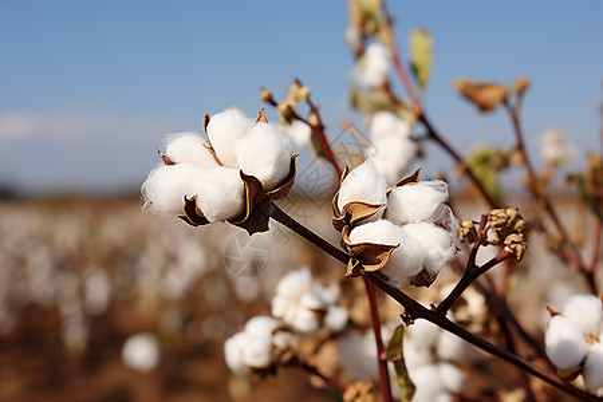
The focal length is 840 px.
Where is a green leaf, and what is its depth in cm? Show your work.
Location: (421, 56)
Endpoints: (420, 28), (422, 91)
Size in pixels = sqrt((422 - 420)^2 + (91 - 28)^2) = 63 px
Actual size ≈ 4.0 cm
Distance from the camera = focal length * actual size / size in pixels = 840 * 4.0 / 63 = 53.3 cm
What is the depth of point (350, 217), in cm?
28.0
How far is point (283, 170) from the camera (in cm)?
27.2
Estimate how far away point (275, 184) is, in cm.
27.3
